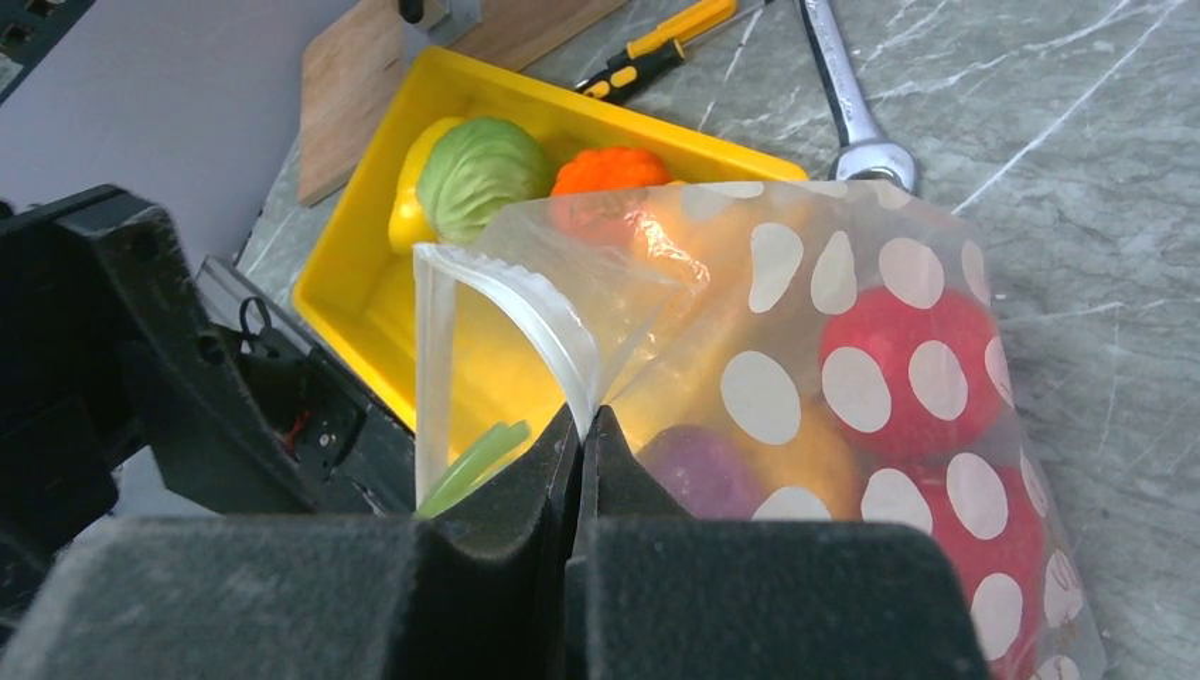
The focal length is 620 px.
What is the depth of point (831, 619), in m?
0.030
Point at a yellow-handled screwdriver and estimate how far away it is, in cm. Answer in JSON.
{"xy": [651, 55], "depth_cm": 43.8}
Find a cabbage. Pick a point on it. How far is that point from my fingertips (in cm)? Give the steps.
Where the fingertips would meet: pixel (587, 414), depth ≈ 14.9 cm
Cabbage: pixel (488, 170), depth ≈ 39.8 cm
Ahead = object depth − fingertip depth = 39.8 − 14.9 = 24.9 cm
Right of the fingertips ≈ -7.4 cm
Down from the fingertips ≈ -12.7 cm
Total distance = √(ahead² + right² + down²) = √(24.9² + (-7.4)² + (-12.7)²) = 28.9 cm
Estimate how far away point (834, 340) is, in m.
0.205
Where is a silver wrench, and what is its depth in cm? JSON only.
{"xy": [872, 159], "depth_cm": 34.5}
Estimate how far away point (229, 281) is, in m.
0.708
